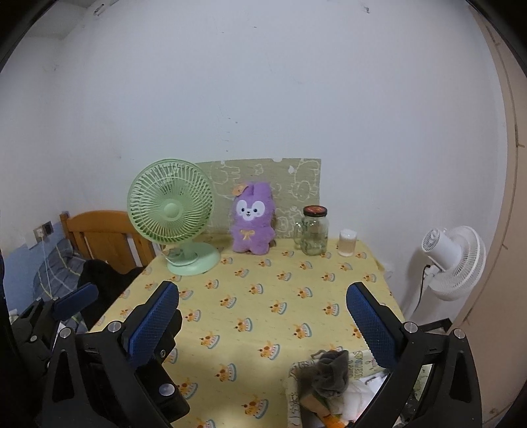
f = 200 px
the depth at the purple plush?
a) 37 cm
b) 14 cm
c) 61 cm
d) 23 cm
c
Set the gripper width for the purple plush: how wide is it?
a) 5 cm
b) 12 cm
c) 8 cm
b
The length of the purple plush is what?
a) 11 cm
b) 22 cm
b
